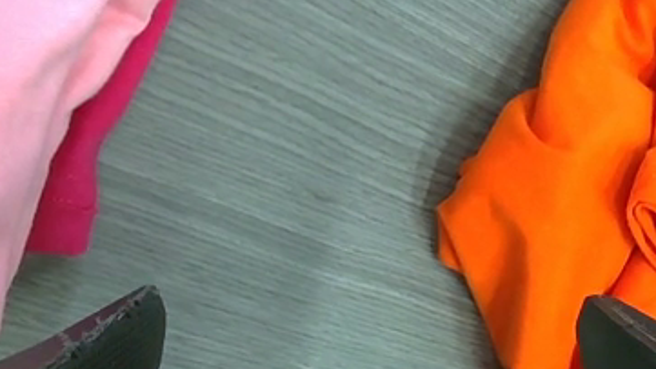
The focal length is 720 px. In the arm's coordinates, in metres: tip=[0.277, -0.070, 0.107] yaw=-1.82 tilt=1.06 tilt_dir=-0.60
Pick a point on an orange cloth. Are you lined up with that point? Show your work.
Orange cloth: at (606, 182)
Spot straight below the gripper: (226, 300)
Gap right in the picture ≈ 0.132 m
Gap up in the picture ≈ 0.043 m
Picture right, in the arm's axes = (cos(yaw), sin(yaw)) = (cos(-1.82), sin(-1.82)) = (-0.247, -0.969)
Picture up, in the arm's axes = (-sin(yaw), cos(yaw)) = (0.969, -0.247)
Move = gap right × picture right + gap up × picture up = 0.132 × (-0.247, -0.969) + 0.043 × (0.969, -0.247) = (0.009, -0.139) m
Target = tip + move = (0.277, -0.070) + (0.009, -0.139) = (0.286, -0.209) m
Distance to move = √(0.009² + (-0.139)²) = 0.139 m
Lined up (within 0.02 m)? 0.139 ≥ 0.02, so no
